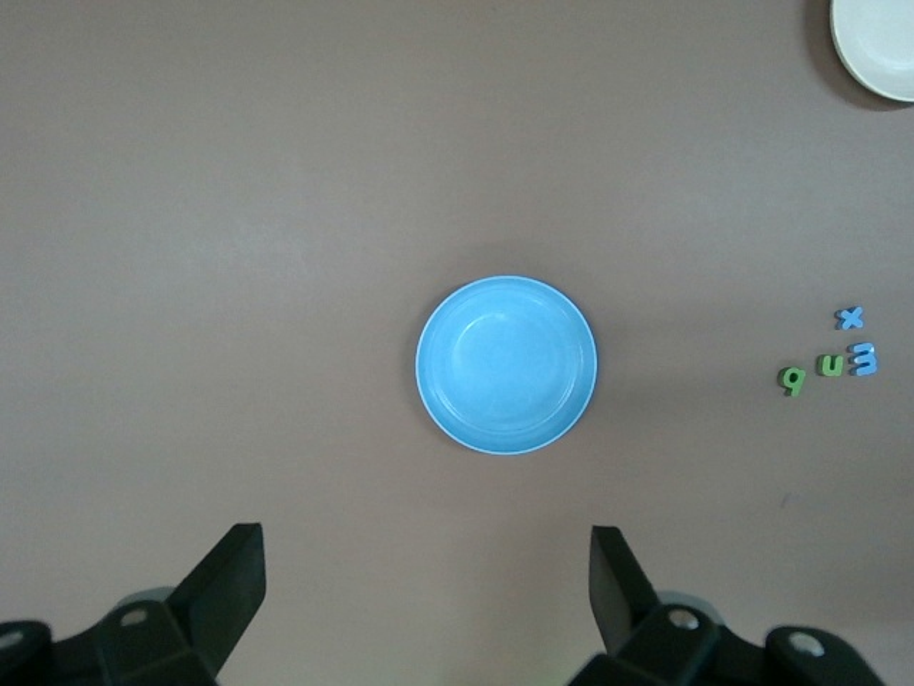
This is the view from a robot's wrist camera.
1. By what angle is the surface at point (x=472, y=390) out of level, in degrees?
2
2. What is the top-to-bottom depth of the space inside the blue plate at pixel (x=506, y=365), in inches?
0.8
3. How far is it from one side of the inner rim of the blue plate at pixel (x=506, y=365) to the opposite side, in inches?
7.4
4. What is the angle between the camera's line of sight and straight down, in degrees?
7
